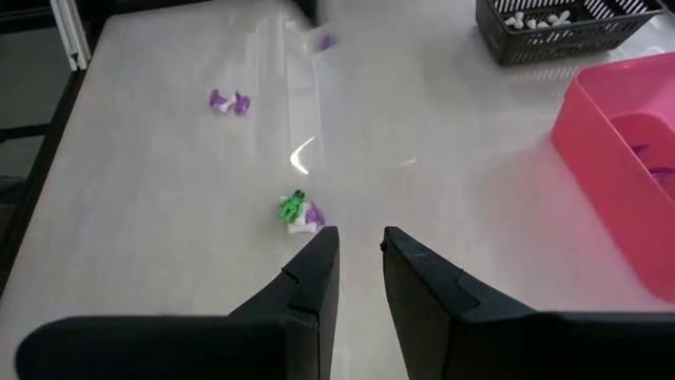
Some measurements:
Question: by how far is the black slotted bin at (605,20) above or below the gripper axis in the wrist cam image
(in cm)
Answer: Up 9.1 cm

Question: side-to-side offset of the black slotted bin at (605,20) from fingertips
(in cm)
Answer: Right 25.0 cm

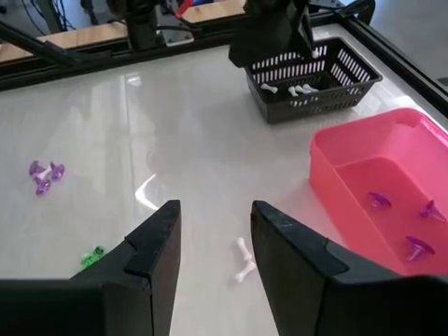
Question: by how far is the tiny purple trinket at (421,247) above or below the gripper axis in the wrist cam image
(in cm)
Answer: Down 11.8 cm

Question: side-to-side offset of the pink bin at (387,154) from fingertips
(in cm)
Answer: Right 21.6 cm

